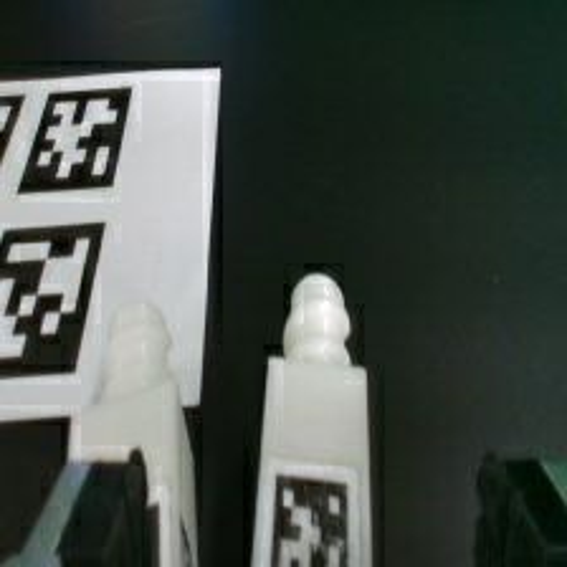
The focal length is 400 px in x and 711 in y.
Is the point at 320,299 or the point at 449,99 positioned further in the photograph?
the point at 449,99

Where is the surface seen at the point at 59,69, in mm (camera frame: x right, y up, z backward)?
(-132, 68, -232)

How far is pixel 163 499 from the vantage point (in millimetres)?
104

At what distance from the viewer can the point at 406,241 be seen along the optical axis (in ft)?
0.60

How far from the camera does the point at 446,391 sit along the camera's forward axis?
0.15m

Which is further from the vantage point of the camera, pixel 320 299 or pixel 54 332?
pixel 54 332

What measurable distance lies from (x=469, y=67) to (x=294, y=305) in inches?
6.32

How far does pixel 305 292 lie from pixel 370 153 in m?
0.09

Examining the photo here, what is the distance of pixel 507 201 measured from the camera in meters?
0.19

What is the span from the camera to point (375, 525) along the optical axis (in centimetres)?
13.3

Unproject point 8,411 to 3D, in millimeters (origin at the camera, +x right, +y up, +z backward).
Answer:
(-104, -28, -149)

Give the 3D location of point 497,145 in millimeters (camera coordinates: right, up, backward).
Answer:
(109, 39, -208)

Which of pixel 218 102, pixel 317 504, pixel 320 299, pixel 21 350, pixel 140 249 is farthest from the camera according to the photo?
pixel 218 102

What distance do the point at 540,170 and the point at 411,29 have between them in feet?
0.30

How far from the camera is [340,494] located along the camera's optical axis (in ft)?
0.34

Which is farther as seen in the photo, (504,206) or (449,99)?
(449,99)

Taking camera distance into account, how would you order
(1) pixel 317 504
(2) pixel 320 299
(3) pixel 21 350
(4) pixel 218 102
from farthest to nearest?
(4) pixel 218 102 → (3) pixel 21 350 → (2) pixel 320 299 → (1) pixel 317 504

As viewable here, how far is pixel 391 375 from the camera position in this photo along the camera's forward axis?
0.509 ft

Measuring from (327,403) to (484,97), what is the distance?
0.17 meters

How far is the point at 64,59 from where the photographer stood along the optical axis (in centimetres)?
23.7

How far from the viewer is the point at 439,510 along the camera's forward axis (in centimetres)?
13.5

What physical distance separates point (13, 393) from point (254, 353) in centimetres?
9.1

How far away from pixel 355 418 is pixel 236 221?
3.74 inches
